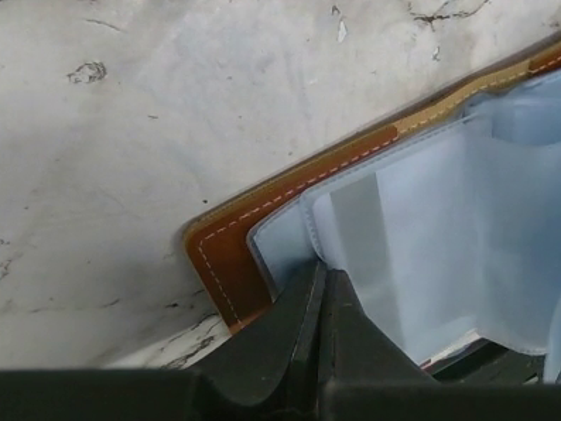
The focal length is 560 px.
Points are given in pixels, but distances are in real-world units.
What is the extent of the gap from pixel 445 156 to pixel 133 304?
0.281 ft

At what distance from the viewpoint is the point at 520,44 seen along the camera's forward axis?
14.4 centimetres

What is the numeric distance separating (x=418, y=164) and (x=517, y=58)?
1.68 inches

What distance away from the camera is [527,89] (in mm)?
142

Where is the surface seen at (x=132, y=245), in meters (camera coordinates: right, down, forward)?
(-0.031, 0.007, 0.122)

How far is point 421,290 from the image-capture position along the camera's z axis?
168 mm

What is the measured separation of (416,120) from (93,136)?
0.246ft

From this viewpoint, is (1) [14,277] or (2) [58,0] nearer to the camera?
(2) [58,0]

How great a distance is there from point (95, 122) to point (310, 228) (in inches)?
2.20

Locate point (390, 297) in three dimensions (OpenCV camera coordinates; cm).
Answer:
(3.3, 2.6, 16.4)

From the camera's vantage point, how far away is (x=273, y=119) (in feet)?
0.397

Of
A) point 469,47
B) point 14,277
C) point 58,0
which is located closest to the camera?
point 58,0

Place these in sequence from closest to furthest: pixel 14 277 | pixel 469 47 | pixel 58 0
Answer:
pixel 58 0 → pixel 14 277 → pixel 469 47

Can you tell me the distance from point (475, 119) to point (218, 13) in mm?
74

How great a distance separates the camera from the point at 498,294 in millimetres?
170

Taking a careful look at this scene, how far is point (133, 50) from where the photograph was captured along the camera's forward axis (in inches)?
3.93

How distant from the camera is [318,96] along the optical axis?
12.3 cm

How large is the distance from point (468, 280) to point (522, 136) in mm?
52

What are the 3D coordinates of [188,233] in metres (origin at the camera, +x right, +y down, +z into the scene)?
(-0.020, 0.005, 0.125)

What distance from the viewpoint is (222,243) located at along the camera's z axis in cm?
12.9

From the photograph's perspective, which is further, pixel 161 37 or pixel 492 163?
pixel 492 163

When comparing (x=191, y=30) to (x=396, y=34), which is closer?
(x=191, y=30)

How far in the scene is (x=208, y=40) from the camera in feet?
0.344
